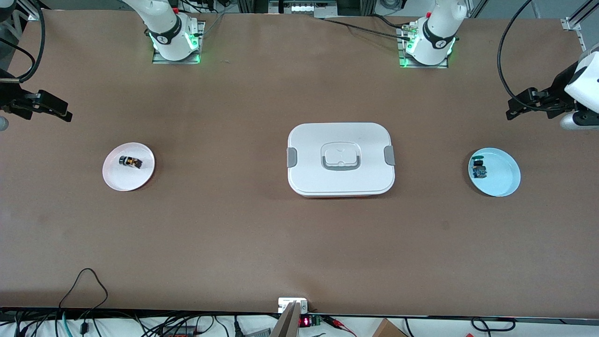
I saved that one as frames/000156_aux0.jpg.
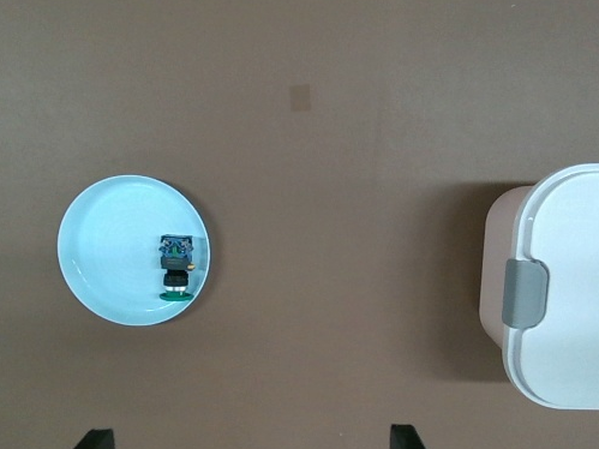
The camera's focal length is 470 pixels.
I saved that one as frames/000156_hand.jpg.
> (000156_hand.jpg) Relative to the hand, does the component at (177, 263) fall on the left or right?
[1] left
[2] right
[1]
